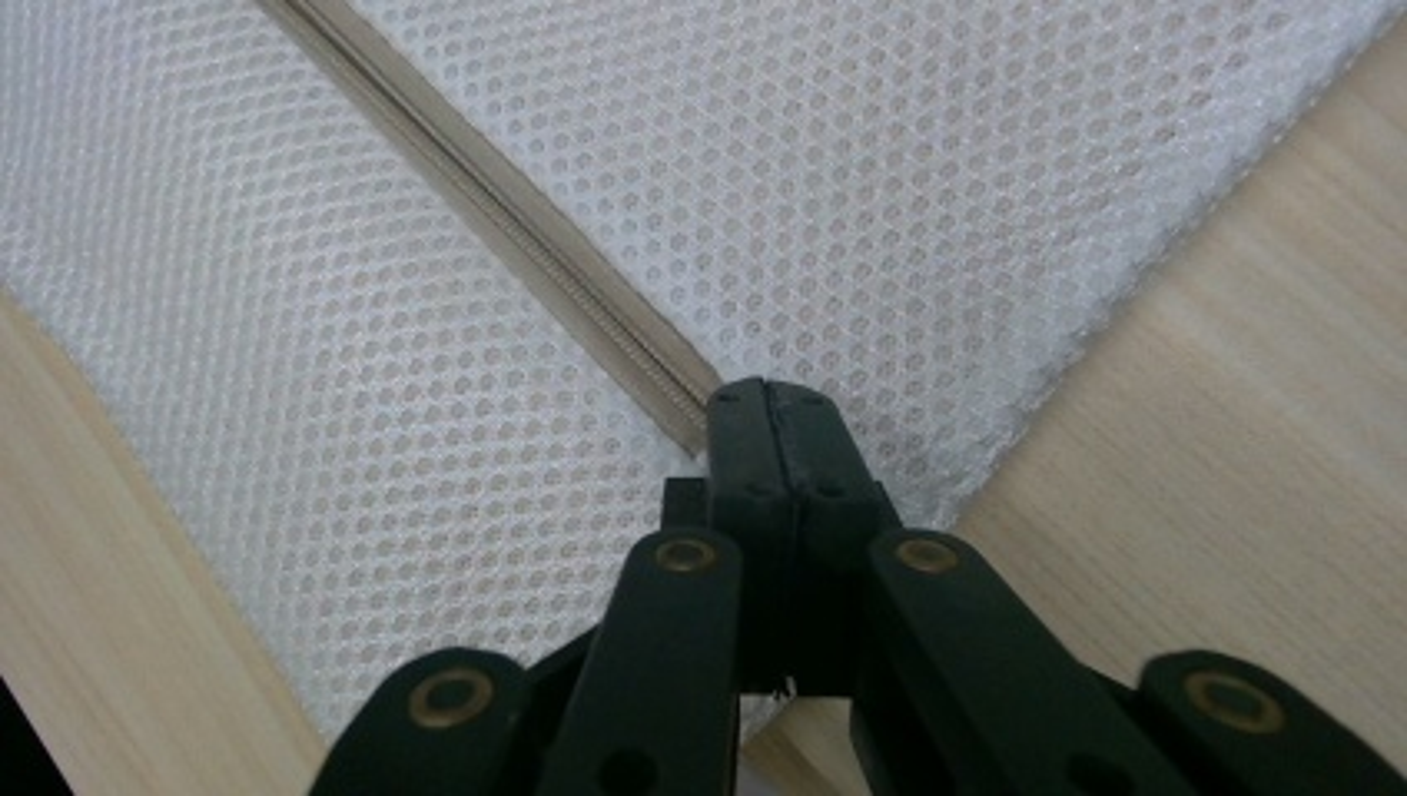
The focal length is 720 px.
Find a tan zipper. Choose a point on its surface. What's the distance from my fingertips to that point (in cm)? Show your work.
Where the fingertips would meet: pixel (759, 439), depth ≈ 11.2 cm
Tan zipper: pixel (535, 240), depth ≈ 12.3 cm
Forward = object depth - fingertip depth = 12.3 - 11.2 = 1.1 cm
Right of the fingertips ≈ -3.7 cm
Down from the fingertips ≈ -3.3 cm
Total distance = √(forward² + right² + down²) = √(1.1² + (-3.7)² + (-3.3)²) = 5.1 cm
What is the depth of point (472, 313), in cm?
12.4
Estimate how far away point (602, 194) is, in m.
0.122
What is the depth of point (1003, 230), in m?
0.109
